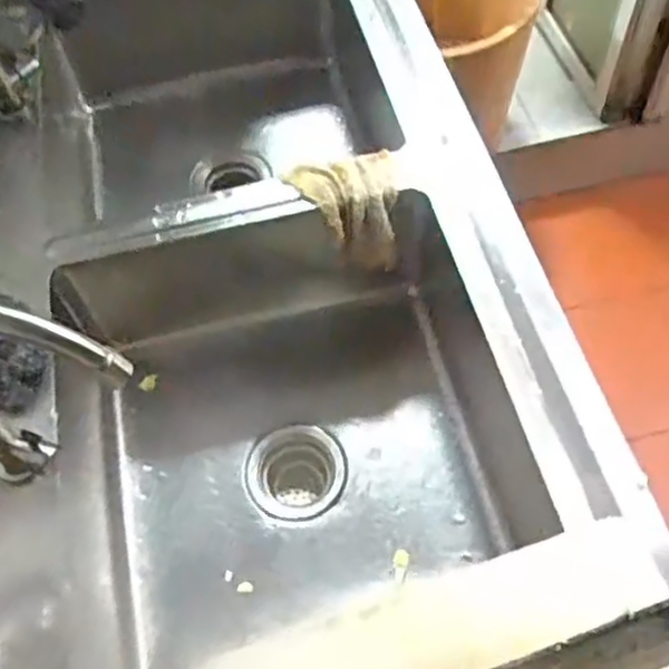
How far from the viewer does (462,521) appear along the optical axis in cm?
79.6

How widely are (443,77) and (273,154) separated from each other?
0.33 m

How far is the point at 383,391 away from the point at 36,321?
0.54 metres

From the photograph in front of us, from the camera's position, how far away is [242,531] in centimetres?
79.7

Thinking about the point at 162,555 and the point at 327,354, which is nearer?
the point at 162,555

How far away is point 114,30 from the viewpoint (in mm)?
996

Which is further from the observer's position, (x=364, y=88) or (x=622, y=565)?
(x=364, y=88)

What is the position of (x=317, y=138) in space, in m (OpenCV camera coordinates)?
(-0.024, -0.273, 1.055)

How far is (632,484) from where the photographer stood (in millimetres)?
598

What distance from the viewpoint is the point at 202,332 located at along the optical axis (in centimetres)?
88.9

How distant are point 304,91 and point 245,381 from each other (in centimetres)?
41.3

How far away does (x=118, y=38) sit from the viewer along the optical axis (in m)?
1.00

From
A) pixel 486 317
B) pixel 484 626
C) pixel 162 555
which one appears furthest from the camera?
pixel 162 555

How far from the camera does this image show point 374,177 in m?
0.77

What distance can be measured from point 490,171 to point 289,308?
0.28 meters

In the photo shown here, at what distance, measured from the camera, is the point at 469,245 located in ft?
2.40

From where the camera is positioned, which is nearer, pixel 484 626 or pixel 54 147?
pixel 484 626

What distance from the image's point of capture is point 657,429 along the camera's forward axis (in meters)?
1.42

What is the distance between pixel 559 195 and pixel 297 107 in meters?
0.72

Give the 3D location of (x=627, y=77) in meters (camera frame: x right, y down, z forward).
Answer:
(0.545, -0.480, 1.421)

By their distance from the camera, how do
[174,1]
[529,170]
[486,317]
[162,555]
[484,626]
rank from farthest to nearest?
1. [529,170]
2. [174,1]
3. [162,555]
4. [486,317]
5. [484,626]

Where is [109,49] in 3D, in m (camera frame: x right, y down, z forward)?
(-0.301, -0.381, 1.004)

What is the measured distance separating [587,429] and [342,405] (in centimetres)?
35.0
